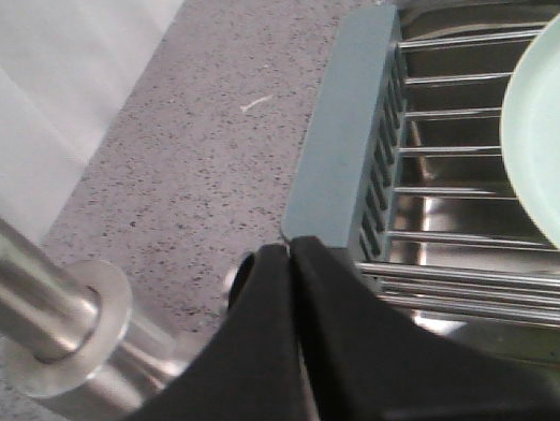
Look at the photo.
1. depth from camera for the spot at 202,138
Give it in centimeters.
Around 35.4 cm.
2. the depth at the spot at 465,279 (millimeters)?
Around 256 mm.
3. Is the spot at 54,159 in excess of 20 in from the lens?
No.
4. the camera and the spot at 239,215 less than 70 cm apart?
Yes.
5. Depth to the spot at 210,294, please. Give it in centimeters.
Around 26.9 cm.
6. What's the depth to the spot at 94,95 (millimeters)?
Around 381 mm.
